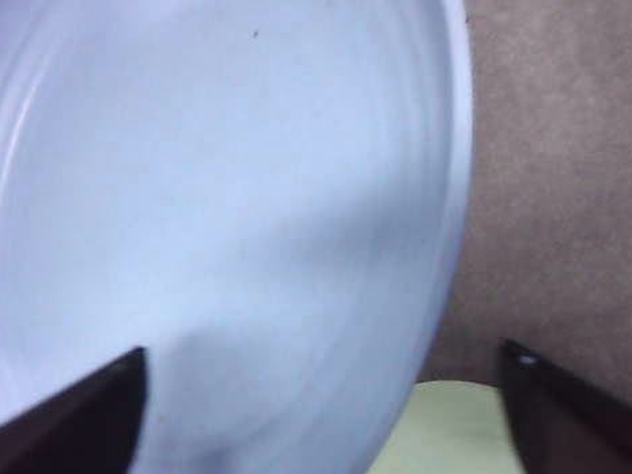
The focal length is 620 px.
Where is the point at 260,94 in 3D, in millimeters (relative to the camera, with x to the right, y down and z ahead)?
(-16, -41, 177)

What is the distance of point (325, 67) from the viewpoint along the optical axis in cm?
16.5

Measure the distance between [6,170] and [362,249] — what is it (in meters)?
0.139

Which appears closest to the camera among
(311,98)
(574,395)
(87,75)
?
(574,395)

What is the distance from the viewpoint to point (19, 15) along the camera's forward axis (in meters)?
0.213

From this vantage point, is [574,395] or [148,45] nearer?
[574,395]

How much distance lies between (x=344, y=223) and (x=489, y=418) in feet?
0.661

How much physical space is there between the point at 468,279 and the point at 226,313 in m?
0.188

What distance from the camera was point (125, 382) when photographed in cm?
11.7

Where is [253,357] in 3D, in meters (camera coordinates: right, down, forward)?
(-0.016, 0.032, 0.161)

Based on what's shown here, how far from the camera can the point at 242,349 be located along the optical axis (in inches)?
6.43

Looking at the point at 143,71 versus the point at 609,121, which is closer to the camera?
the point at 143,71

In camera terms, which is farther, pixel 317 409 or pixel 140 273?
pixel 140 273

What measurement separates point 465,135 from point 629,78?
0.202m

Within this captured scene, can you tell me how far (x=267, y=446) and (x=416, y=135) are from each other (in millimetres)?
82

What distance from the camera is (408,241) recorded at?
0.139 m

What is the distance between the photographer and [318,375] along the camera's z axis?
0.485ft

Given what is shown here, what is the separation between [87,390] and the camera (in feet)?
0.355

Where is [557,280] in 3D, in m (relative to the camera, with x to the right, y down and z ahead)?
(0.115, 0.021, 0.293)

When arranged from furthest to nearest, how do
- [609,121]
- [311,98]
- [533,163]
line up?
[533,163]
[609,121]
[311,98]

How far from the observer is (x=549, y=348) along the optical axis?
29.4cm

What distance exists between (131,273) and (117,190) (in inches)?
1.13

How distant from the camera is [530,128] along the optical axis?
0.306 metres
